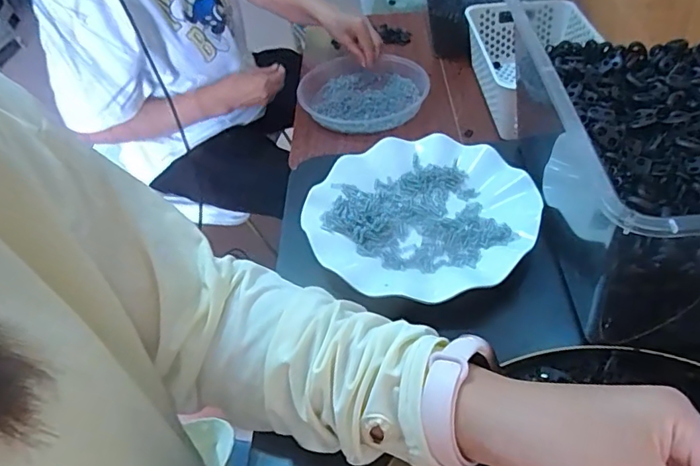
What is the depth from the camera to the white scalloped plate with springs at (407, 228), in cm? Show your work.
Edges: (300, 218), (541, 218)
Real size across the line of sight ≈ 20.0 cm
Apparent size = 541 − 300 = 241 px
Focal length ≈ 520 px
Depth = focal length × real size ÷ apparent size = 520 × 20.0 ÷ 241 = 43.2 cm
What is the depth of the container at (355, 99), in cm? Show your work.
Edges: (297, 90), (429, 90)
Real size across the line of sight ≈ 24.7 cm
Apparent size = 429 − 297 = 132 px
Depth = focal length × real size ÷ apparent size = 520 × 24.7 ÷ 132 = 97.3 cm
